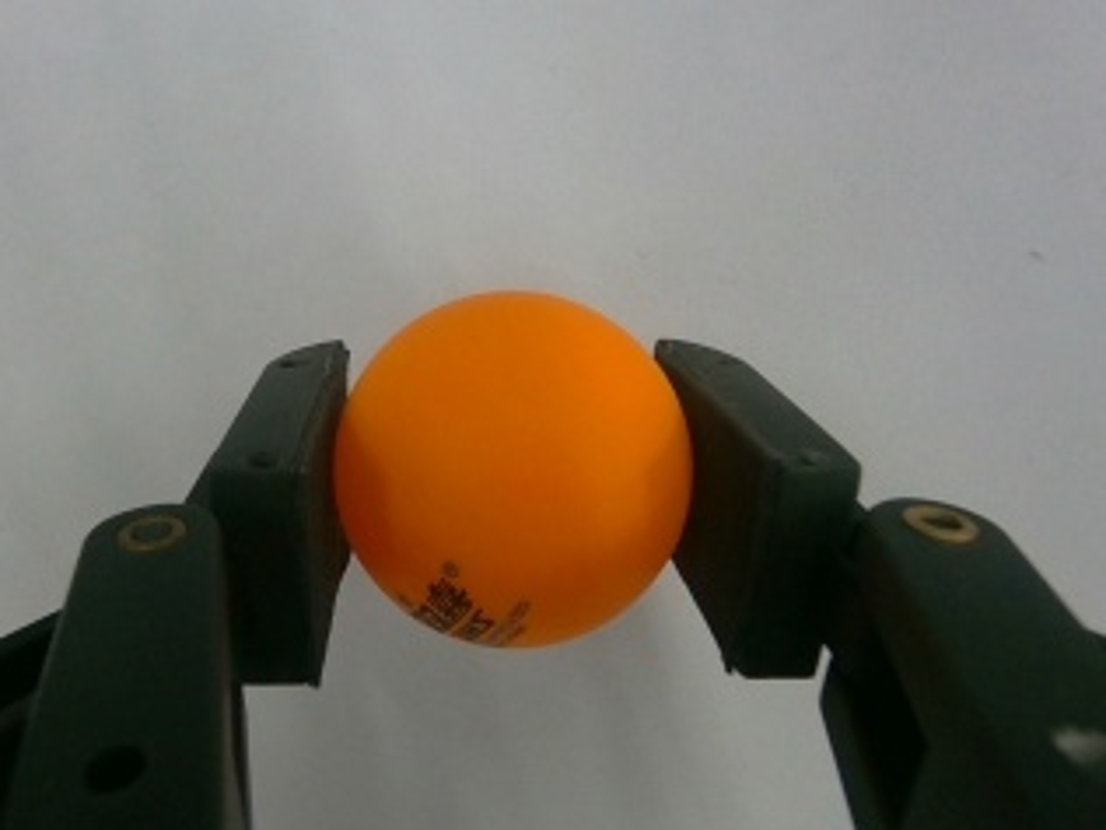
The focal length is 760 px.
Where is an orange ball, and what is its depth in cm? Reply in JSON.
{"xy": [516, 471], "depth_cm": 8.0}
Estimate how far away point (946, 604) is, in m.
0.060
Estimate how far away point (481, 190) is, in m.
0.142
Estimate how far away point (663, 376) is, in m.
0.094
